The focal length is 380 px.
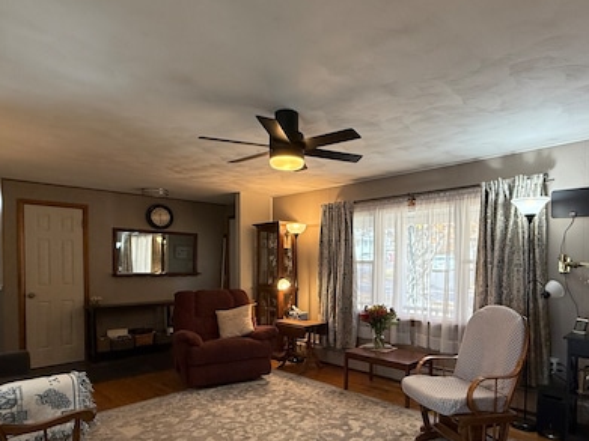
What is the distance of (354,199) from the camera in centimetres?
500

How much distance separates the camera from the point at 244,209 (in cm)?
601

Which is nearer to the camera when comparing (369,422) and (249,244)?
(369,422)

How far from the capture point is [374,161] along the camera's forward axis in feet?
13.3

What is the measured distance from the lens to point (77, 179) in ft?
17.9

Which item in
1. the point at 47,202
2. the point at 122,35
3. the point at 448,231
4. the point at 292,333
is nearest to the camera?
the point at 122,35

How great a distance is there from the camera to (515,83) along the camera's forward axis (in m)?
2.26

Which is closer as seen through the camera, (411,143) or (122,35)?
(122,35)

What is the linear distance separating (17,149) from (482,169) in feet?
14.8

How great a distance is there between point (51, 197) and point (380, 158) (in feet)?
15.0

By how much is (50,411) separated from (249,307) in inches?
97.8

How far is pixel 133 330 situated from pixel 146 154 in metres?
3.22

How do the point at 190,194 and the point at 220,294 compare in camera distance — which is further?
the point at 190,194

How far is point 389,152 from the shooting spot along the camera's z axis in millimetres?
3721

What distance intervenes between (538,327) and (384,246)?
194 cm

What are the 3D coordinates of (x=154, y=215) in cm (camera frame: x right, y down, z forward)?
(-220, -1, 656)

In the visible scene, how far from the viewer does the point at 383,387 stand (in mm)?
4034

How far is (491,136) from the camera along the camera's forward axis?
314 cm

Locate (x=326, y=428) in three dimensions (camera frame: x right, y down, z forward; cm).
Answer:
(27, 174, 297)

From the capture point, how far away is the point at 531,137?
3131 mm

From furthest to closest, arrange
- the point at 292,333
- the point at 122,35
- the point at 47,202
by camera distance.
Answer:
the point at 47,202, the point at 292,333, the point at 122,35

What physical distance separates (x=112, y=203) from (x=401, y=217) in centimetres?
436

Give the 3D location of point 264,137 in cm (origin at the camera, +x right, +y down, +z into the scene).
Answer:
(-22, -66, 338)
